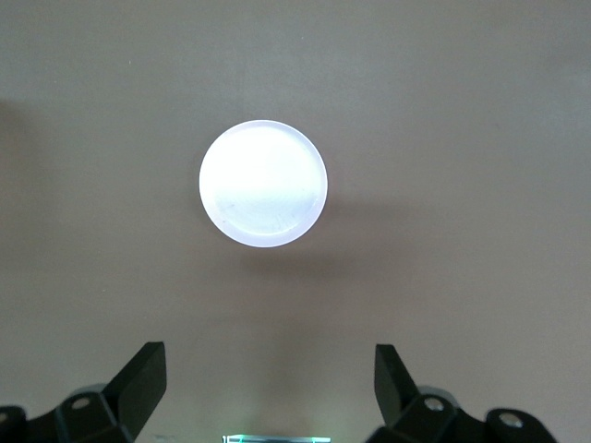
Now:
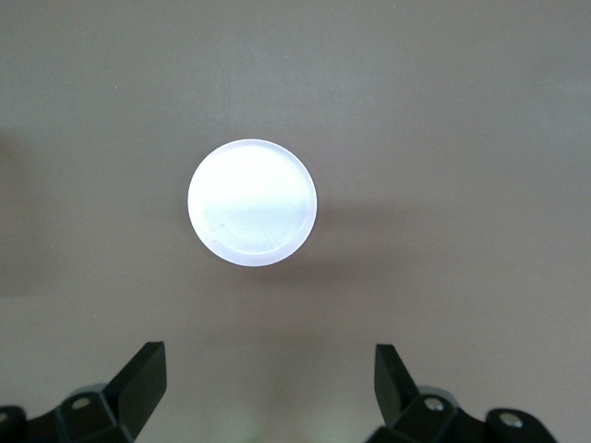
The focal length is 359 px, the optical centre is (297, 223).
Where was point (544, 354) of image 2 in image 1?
[542, 343]
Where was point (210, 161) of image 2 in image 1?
[223, 140]
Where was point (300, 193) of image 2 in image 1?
[311, 176]
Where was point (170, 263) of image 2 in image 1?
[179, 242]
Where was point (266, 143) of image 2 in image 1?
[279, 125]
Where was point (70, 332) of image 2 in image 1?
[78, 307]
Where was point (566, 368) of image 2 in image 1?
[563, 357]
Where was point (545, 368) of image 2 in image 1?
[543, 357]
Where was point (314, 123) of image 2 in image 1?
[327, 106]
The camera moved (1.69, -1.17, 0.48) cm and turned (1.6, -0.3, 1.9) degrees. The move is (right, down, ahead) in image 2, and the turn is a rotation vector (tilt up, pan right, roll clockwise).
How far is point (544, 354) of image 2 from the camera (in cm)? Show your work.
Match in image 1: (542, 343)
Lens distortion: small
Corrected for the turn = (542, 343) rotated by (-1.6, 0.3, -1.9) degrees = (551, 346)
Shift in y = 346 − 354 = -8 px, too small to triangulate
Estimated depth ≈ 58.7 cm
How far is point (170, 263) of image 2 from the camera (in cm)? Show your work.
Match in image 1: (179, 242)
Lens distortion: small
Corrected for the turn = (179, 242) rotated by (-1.6, 0.3, -1.9) degrees = (182, 256)
Shift in x = 182 − 170 = 12 px
Pixels from centre = 182 − 297 = -115 px
Depth = (focal length × move right − pixels from centre × move ahead) / shift = (359 × 1.69 − (-115) × 0.48) / 12 = (606.71 − (-55.2)) / 12 = 661.91 / 12 = 55.2 cm
